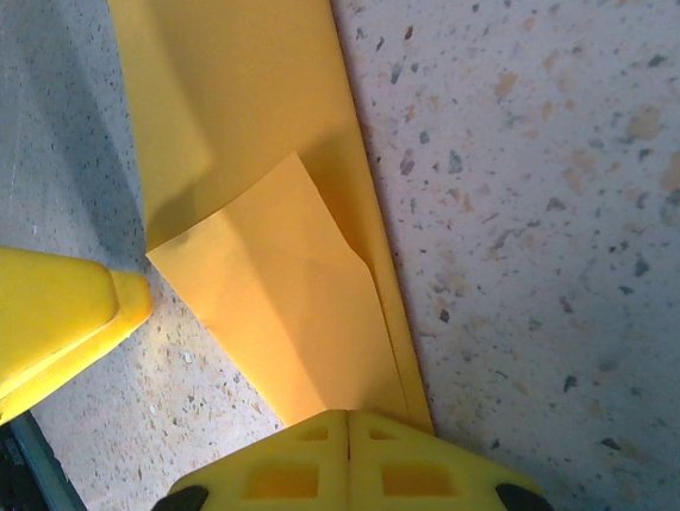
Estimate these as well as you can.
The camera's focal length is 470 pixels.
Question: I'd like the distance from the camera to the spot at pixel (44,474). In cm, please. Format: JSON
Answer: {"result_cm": 33}

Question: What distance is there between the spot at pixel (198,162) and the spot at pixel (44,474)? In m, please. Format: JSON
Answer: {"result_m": 0.32}

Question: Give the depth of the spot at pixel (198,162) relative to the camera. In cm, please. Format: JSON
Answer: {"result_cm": 13}

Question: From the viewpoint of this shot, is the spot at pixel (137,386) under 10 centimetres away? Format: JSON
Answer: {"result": false}

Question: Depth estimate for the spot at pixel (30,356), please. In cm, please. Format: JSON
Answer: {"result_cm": 10}

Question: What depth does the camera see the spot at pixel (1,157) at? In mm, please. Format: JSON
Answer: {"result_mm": 358}

